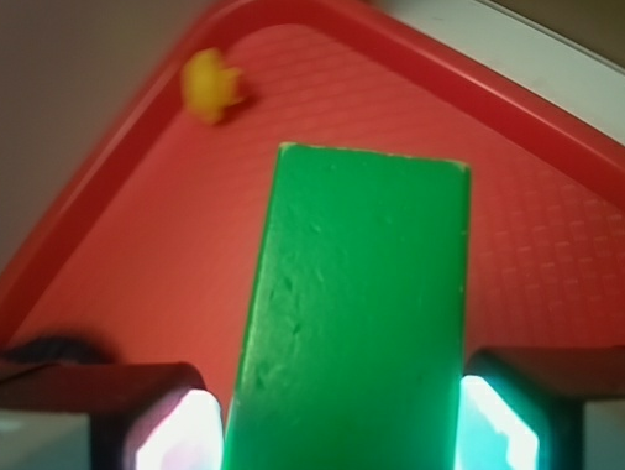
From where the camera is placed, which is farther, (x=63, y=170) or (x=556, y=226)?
(x=63, y=170)

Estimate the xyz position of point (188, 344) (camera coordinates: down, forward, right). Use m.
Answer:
(0.058, 0.215, -0.066)

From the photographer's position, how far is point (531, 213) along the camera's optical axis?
7.26 inches

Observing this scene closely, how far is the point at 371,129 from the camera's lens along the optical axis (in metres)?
0.21

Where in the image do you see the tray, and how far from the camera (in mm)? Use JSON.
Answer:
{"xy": [558, 249], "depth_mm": 178}

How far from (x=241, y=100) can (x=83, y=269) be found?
5.39 inches

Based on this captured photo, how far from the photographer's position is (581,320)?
17.0 cm

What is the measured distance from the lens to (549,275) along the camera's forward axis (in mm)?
176

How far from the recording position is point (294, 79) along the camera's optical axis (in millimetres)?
223

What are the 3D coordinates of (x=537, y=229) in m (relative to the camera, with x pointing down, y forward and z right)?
(-0.003, 0.182, 0.103)

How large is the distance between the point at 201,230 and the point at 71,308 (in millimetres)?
97

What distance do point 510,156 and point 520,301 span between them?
0.227ft

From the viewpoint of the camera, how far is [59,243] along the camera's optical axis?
0.784 feet

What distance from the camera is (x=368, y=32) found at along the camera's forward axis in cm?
21.3

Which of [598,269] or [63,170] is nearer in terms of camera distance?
[598,269]

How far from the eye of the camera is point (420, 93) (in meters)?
0.21

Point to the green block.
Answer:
[351, 337]

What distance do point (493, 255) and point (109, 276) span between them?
20.8 centimetres
